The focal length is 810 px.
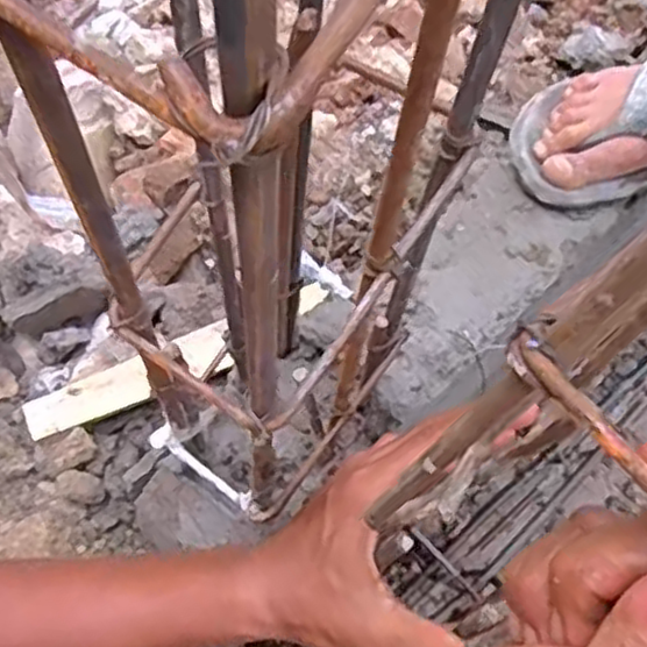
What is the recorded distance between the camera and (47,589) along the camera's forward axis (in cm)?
39.6

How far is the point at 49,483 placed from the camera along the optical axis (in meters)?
0.712

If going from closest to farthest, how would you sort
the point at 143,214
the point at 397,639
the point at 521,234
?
the point at 397,639
the point at 521,234
the point at 143,214

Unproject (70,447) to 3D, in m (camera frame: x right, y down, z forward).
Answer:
(-0.227, 0.111, 0.708)

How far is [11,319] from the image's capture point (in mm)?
781

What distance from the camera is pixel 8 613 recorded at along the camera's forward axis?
383 mm

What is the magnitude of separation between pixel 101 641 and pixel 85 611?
0.017 m

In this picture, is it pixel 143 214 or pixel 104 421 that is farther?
pixel 143 214

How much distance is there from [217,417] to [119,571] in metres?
0.196

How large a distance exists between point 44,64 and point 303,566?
29.2 centimetres

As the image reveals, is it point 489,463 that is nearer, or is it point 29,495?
point 489,463

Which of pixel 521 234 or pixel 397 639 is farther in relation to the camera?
pixel 521 234

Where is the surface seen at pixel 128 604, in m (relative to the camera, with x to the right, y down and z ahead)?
(-0.098, 0.141, 0.401)

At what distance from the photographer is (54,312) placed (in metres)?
0.780

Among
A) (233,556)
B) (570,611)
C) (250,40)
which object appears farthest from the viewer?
(233,556)

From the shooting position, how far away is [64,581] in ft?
1.315

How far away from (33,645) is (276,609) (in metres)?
0.119

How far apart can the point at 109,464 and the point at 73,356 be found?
12.4cm

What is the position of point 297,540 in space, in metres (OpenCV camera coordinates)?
(-0.014, 0.111, 0.414)

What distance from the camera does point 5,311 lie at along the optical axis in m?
0.785

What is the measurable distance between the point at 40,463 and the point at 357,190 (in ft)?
1.350

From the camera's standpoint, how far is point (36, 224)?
84.4 centimetres

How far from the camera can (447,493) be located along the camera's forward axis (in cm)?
39.1
